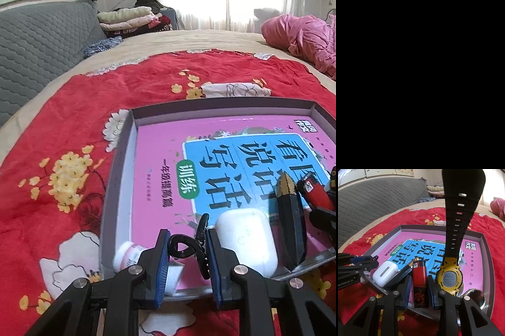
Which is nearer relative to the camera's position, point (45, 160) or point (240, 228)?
point (240, 228)

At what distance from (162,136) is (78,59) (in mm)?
1141

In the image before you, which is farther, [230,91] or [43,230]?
[230,91]

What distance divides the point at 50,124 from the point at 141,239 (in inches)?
13.01

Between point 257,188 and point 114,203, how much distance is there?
136mm

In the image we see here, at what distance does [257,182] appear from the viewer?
0.17 metres

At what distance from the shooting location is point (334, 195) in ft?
0.37

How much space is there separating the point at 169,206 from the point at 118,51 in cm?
98.9

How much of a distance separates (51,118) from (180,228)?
1.236 feet

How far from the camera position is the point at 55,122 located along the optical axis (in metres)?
0.33

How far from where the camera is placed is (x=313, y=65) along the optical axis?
0.54 m

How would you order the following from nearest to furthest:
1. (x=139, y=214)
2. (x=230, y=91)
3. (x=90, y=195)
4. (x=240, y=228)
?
(x=240, y=228) → (x=139, y=214) → (x=90, y=195) → (x=230, y=91)

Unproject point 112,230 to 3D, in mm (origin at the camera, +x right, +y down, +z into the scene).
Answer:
(-46, 49, 138)

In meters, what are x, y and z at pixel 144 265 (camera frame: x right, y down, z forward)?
(-0.013, 0.048, 0.083)

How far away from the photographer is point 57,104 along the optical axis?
1.304 ft

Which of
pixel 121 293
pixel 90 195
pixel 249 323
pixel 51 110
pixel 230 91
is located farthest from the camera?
pixel 51 110

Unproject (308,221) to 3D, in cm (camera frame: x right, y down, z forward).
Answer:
(13.0, 4.7, 12.9)

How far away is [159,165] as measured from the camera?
0.661 feet

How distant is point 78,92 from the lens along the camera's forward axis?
426 mm

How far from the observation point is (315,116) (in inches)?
8.90

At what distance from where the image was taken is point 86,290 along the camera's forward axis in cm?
6.1

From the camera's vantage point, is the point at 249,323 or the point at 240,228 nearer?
the point at 249,323

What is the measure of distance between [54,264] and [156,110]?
223 millimetres
